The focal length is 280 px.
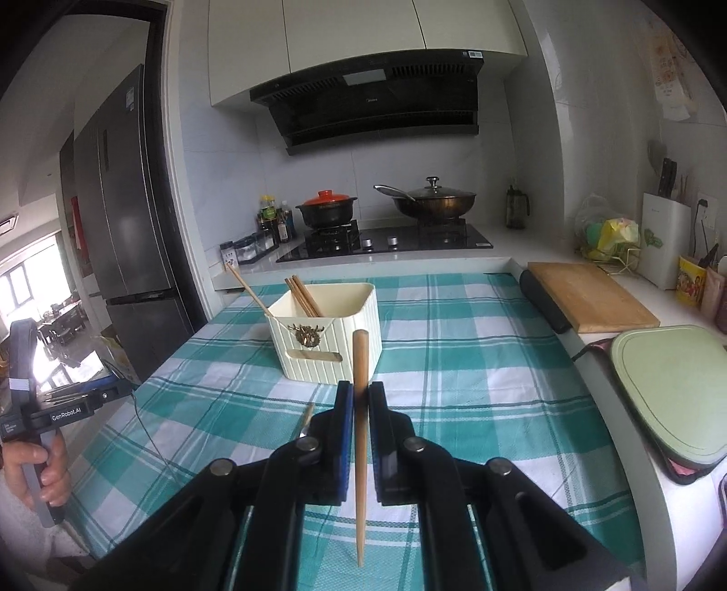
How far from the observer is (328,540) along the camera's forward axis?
214 millimetres

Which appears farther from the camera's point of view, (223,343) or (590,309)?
(223,343)

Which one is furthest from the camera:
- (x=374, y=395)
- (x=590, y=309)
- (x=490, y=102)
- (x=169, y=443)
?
(x=490, y=102)

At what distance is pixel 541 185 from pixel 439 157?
0.501 m

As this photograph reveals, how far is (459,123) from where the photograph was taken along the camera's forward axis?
947 millimetres

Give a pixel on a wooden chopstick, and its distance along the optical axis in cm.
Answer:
(360, 437), 12.2 cm

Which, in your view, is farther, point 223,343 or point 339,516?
point 223,343

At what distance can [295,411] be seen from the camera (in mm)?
397

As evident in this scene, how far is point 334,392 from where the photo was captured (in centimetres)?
42.7

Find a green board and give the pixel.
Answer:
(673,391)

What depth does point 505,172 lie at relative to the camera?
1.057 m

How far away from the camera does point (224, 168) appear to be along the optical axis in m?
0.977

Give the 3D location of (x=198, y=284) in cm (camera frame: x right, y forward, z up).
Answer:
(-58.9, 90.4, 10.9)

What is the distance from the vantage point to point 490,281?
0.708 m

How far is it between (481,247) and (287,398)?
72.3cm

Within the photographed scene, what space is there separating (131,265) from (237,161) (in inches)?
27.25

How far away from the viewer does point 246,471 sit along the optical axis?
2.71 inches

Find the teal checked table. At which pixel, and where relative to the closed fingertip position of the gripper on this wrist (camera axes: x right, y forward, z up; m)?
[477, 378], offset (0.185, 0.272, -0.063)

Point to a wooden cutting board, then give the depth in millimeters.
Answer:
(591, 296), 403 millimeters

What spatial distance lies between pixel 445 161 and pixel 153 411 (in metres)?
1.389

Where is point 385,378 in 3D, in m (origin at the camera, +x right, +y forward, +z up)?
(0.042, 0.441, -0.102)
